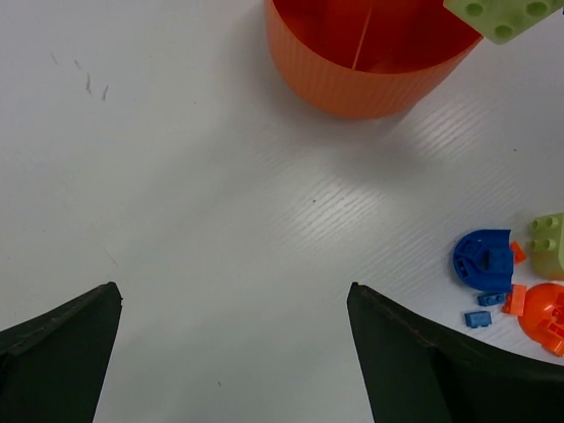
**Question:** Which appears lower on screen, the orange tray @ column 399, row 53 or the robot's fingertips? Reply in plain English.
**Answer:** In the photo, the robot's fingertips appear lower than the orange tray @ column 399, row 53.

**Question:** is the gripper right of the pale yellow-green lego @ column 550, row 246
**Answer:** No.

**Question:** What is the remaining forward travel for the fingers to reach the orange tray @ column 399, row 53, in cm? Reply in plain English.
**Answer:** For the fingertips to be even with the orange tray @ column 399, row 53, the arm must advance 22.8 cm.

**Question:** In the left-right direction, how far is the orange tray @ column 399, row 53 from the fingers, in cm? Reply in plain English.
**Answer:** I need to move sideways to line up with the orange tray @ column 399, row 53, and the move is 12.5 cm right.

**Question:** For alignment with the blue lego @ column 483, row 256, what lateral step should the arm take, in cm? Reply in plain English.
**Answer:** The lateral move that lines the hand up with the blue lego @ column 483, row 256 is 18.3 cm right.

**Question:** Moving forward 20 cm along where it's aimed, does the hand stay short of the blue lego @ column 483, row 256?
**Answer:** No.

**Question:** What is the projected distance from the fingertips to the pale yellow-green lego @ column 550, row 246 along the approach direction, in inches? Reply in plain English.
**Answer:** Only counting the approach direction, the pale yellow-green lego @ column 550, row 246 is forward of the fingertip plane by 3.8 in.

